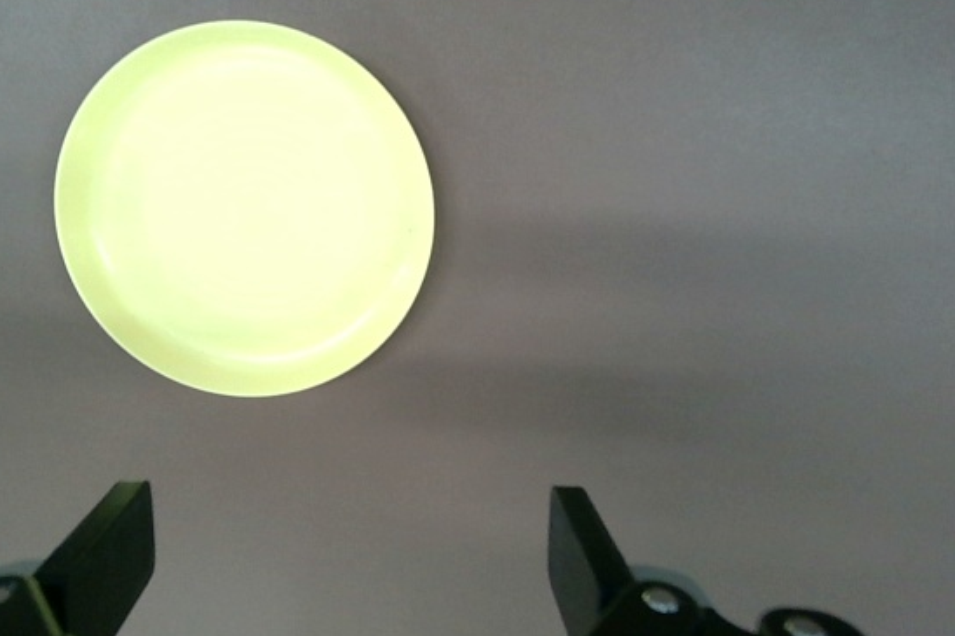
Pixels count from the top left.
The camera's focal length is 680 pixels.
Input: For my lab report, what is the width of the yellow plate?
Output: about 187 mm
